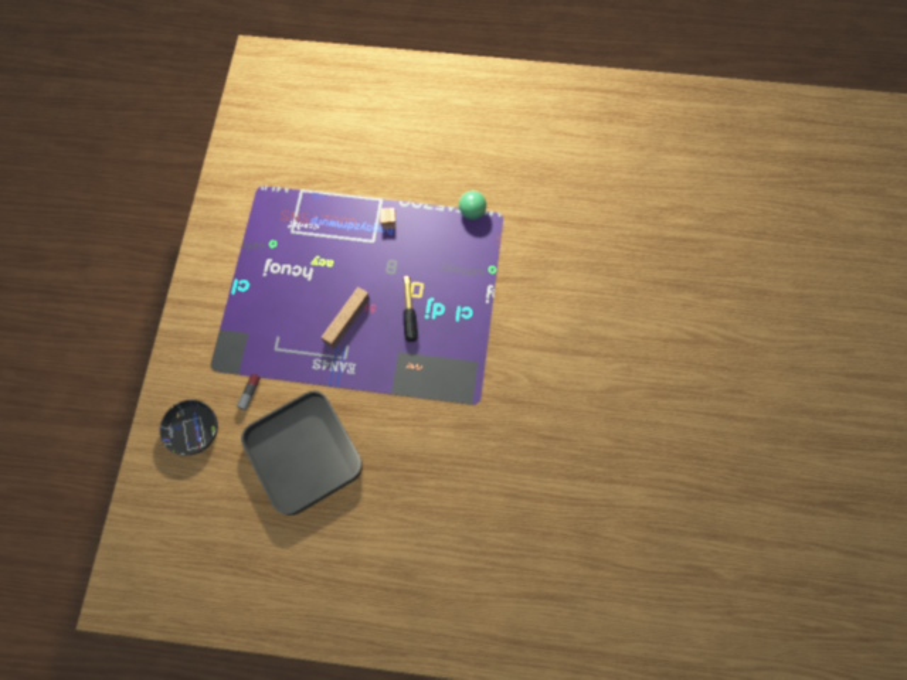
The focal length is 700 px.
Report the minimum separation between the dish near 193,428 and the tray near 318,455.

approx. 38mm

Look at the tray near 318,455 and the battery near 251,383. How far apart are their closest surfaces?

approx. 26mm

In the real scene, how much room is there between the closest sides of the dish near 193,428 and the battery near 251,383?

approx. 29mm

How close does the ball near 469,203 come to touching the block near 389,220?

approx. 97mm

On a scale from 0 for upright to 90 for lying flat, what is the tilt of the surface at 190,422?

approx. 90°

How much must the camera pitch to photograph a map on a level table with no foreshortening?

approx. 20°

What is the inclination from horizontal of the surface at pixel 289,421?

approx. 0°

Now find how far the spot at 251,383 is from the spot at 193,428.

approx. 100mm

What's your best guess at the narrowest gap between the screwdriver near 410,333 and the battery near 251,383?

approx. 209mm

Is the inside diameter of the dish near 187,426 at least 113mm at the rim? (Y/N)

N

